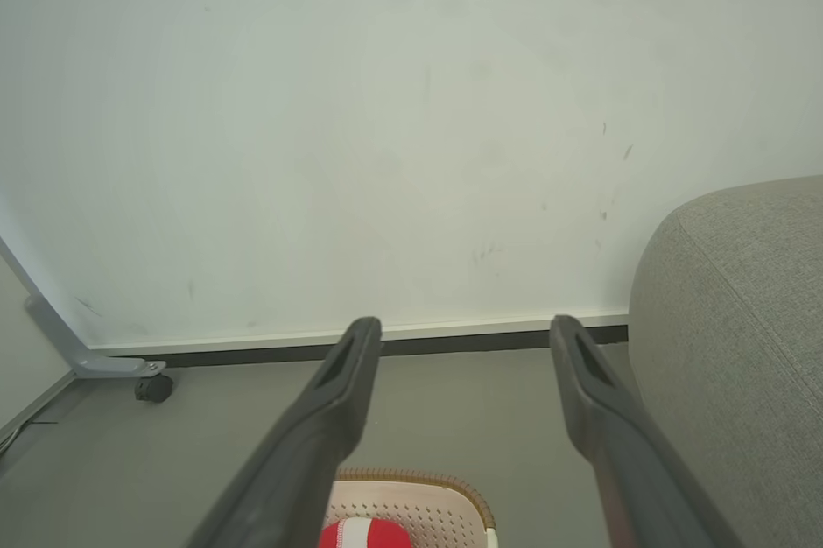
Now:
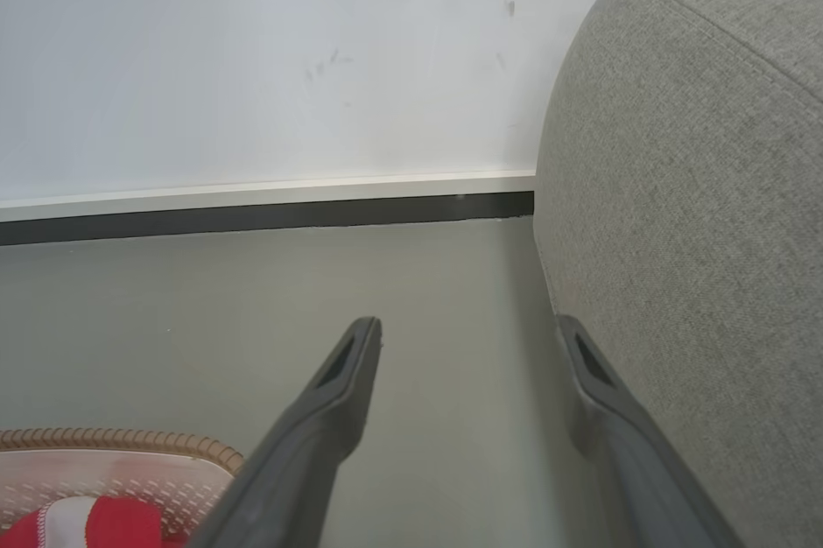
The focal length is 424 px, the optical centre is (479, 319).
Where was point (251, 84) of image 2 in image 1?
[442, 269]
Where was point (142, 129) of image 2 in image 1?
[372, 296]
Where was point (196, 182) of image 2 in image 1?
[397, 326]
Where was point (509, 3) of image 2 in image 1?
[603, 215]
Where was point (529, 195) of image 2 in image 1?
[623, 328]
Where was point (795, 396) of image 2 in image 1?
[741, 440]
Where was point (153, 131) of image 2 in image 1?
[378, 297]
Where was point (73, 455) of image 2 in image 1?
[374, 487]
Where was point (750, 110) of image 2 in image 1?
[723, 316]
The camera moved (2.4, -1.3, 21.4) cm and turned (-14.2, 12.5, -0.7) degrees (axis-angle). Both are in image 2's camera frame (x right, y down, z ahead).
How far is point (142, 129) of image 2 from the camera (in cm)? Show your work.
In image 1: (372, 296)
Lens distortion: too large to triangulate
Depth ≈ 44.2 cm
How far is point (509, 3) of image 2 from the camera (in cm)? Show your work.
In image 1: (603, 215)
Lens distortion: too large to triangulate
Depth ≈ 38.5 cm
